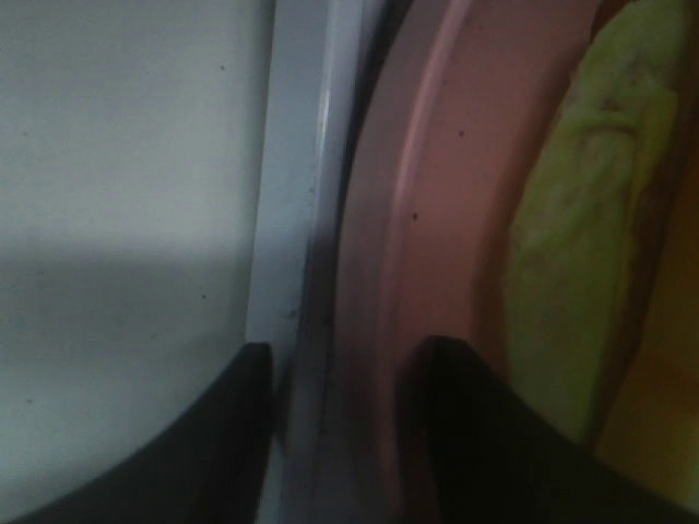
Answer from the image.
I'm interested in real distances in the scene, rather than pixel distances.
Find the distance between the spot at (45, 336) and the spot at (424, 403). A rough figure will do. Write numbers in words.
nine centimetres
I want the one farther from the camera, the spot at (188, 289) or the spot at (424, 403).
the spot at (188, 289)
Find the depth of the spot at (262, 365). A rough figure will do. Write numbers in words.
ten centimetres
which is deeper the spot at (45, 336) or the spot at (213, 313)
the spot at (213, 313)
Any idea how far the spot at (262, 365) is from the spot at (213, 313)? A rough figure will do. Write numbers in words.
six centimetres
